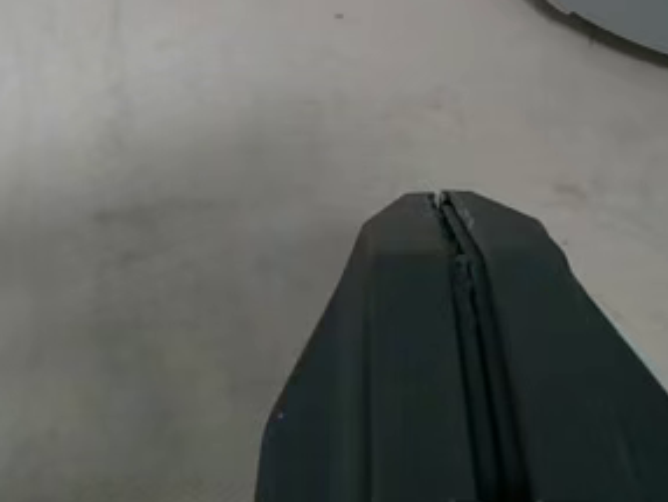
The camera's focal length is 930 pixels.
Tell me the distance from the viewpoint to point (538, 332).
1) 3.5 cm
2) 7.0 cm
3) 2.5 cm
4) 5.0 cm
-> 2
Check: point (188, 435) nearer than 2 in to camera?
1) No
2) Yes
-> 1
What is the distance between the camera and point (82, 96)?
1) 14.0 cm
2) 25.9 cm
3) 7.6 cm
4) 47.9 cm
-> 1
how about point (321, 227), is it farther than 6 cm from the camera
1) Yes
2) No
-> 1
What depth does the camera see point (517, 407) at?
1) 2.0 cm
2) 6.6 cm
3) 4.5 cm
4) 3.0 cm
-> 2
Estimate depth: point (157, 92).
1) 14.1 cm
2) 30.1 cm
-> 1
